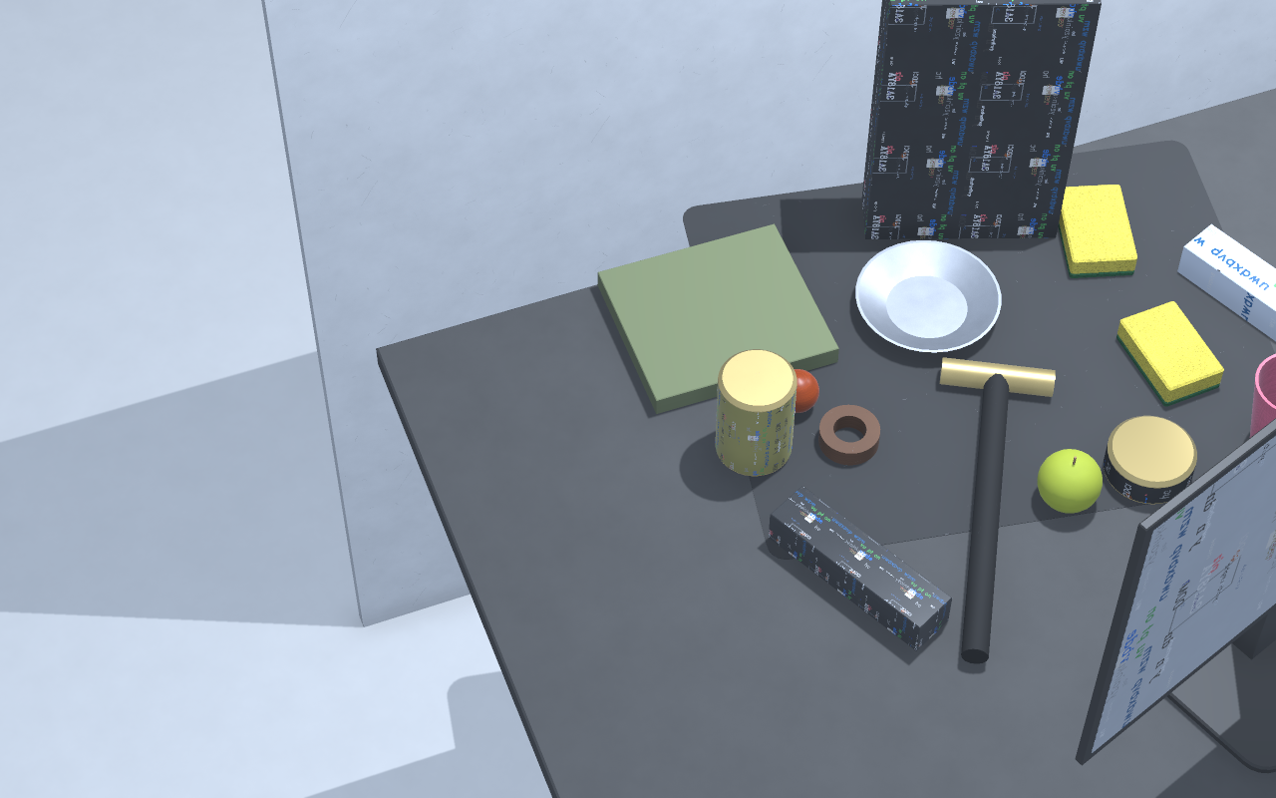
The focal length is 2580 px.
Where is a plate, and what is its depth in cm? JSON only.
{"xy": [928, 296], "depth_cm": 260.5}
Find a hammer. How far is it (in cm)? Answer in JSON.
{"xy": [989, 483], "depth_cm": 243.8}
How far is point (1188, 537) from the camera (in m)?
1.950
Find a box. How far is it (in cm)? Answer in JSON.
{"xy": [975, 117], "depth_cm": 251.3}
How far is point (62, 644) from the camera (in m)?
3.439
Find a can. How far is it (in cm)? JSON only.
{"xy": [756, 412], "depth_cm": 238.9}
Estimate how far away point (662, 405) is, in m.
2.511
